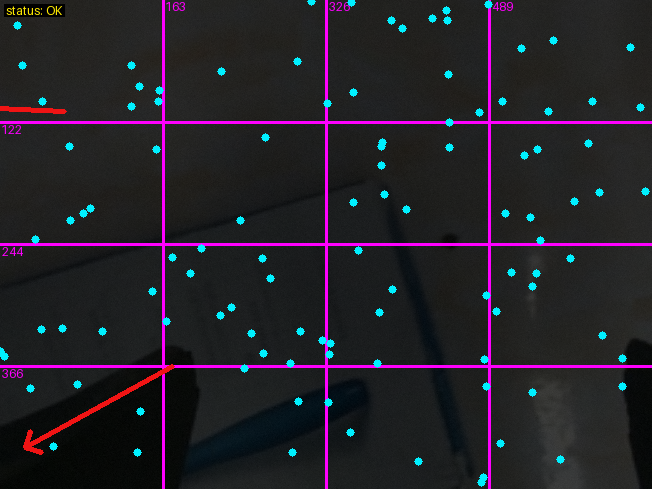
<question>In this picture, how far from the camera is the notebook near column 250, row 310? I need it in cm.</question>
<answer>26.4cm</answer>
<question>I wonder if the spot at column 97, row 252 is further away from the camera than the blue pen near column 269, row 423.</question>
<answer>yes</answer>
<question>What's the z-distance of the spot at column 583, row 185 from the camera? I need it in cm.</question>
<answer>27.1cm</answer>
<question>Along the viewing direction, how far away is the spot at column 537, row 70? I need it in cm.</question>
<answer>27.4cm</answer>
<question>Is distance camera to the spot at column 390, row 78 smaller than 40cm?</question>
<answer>yes</answer>
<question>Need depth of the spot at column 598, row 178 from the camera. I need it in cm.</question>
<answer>27.0cm</answer>
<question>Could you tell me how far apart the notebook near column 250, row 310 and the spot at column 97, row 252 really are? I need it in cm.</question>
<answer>8.6cm</answer>
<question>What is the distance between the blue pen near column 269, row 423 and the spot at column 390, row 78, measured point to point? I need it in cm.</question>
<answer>13.8cm</answer>
